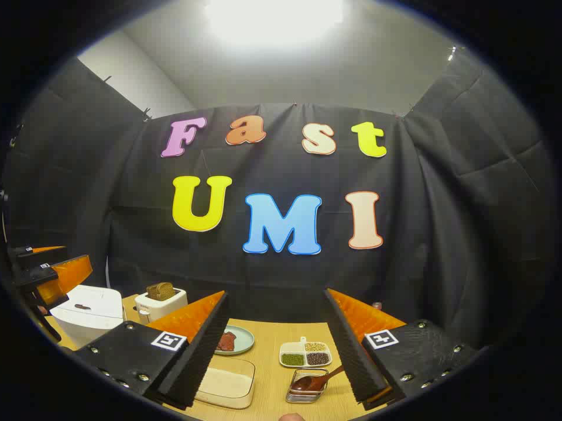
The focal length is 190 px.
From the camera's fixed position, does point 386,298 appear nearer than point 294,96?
Yes

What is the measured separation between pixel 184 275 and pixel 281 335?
552mm

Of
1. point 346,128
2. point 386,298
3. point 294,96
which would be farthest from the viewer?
point 294,96

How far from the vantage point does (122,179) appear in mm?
818

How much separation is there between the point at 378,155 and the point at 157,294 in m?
1.273

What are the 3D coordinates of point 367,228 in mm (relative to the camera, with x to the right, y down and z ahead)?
(401, 95, 803)

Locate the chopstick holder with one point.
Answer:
(306, 390)

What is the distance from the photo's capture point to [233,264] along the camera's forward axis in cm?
79.7

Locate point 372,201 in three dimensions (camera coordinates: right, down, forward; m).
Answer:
(0.443, -0.051, 0.837)

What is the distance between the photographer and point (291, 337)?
541mm

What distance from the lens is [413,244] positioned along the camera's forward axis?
708 mm

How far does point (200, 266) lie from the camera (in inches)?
31.20

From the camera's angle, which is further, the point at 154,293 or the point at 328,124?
the point at 328,124

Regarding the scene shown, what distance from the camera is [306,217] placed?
0.840m

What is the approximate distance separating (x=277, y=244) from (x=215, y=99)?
2.070 m

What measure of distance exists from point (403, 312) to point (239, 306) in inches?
30.71

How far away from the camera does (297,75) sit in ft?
4.427

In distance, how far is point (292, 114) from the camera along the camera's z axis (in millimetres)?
1032
